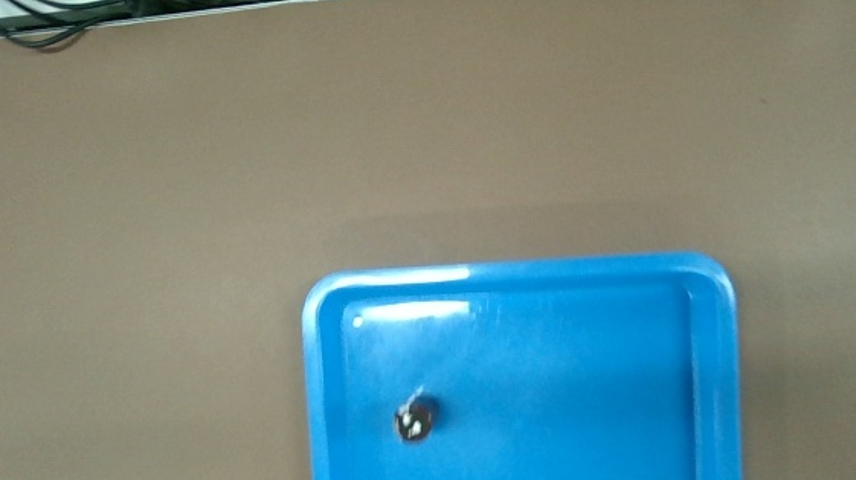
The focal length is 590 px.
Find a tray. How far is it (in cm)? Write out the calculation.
Position in the image: (580, 404)
Endpoints: (311, 442), (739, 419)
Span in pixels = √((739 − 311)² + (442 − 419)²) = 429 px
True span ≈ 33.5 cm
Depth = focal length × true span / span in pixels = 590 × 33.5 / 429 = 46.1 cm
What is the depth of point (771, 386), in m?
0.47
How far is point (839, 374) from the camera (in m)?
0.47
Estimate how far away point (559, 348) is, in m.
0.48
